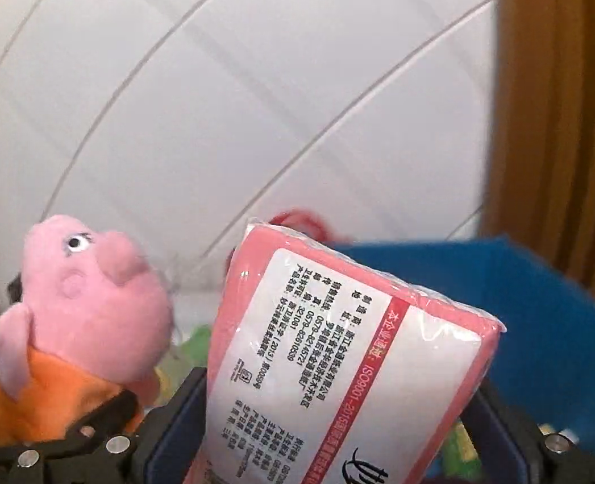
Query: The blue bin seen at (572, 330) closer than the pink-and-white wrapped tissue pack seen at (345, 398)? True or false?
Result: False.
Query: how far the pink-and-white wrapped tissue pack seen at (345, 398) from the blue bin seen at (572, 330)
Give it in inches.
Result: 18.5 in.
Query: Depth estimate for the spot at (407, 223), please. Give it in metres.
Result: 0.791 m.
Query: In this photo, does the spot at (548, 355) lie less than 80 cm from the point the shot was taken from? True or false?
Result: True.
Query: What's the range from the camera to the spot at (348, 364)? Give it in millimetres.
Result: 83 mm.
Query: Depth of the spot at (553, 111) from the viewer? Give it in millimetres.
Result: 580 mm.
